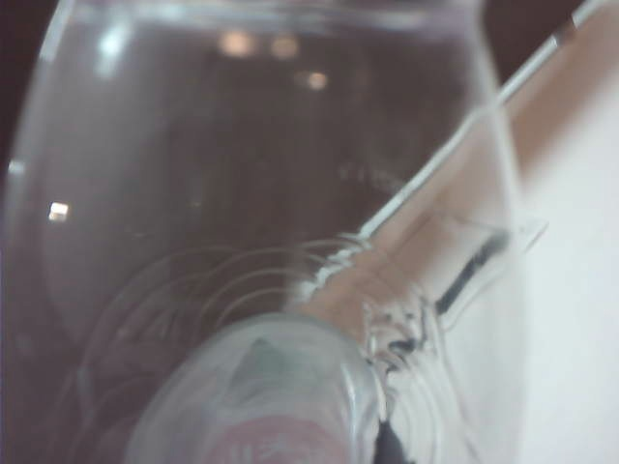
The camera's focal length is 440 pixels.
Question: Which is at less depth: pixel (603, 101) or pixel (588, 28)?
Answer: Pixel (603, 101)

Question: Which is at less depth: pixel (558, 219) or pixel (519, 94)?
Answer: Pixel (558, 219)

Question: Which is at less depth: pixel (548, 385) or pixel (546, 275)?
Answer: Pixel (548, 385)

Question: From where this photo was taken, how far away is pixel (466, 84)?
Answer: 66.0 centimeters

